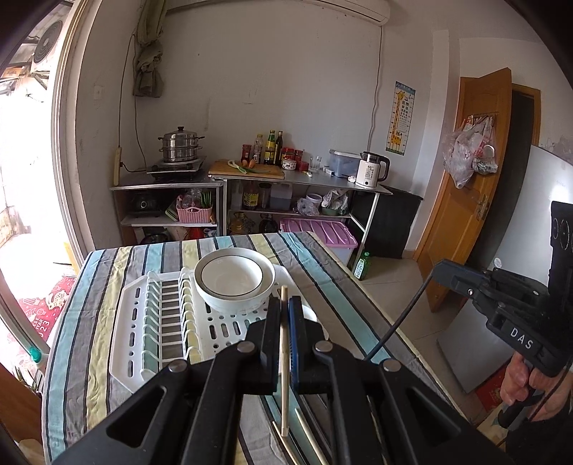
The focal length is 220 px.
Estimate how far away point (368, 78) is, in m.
1.31
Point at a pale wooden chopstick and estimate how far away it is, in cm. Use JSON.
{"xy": [297, 410], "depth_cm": 26.2}
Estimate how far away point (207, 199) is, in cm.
125.8
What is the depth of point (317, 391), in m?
0.07
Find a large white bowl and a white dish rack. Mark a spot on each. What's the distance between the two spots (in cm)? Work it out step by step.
Large white bowl: at (225, 304), depth: about 34.9 cm
White dish rack: at (164, 322), depth: about 36.0 cm
Offset across the image: about 14.1 cm
Depth offset = 36.0 - 34.9 = 1.1 cm
Straight-line distance = sqrt(offset across the image^2 + depth offset^2) = sqrt(14.1^2 + 1.1^2) = 14.1 cm
